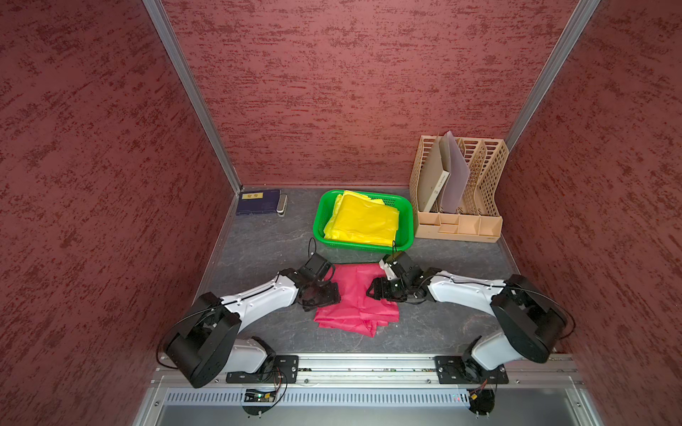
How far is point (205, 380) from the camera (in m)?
0.430
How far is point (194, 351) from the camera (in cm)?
42.6
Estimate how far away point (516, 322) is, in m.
0.447
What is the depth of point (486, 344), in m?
0.599
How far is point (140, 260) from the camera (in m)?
0.691
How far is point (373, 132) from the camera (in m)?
1.035
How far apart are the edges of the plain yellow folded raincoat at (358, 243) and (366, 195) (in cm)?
22.1
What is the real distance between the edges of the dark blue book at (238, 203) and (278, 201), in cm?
18.5
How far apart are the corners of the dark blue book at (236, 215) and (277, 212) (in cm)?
18.1
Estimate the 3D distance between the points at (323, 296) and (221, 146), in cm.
75.5
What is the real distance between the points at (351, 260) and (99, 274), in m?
0.702
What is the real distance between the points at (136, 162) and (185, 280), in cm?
42.5
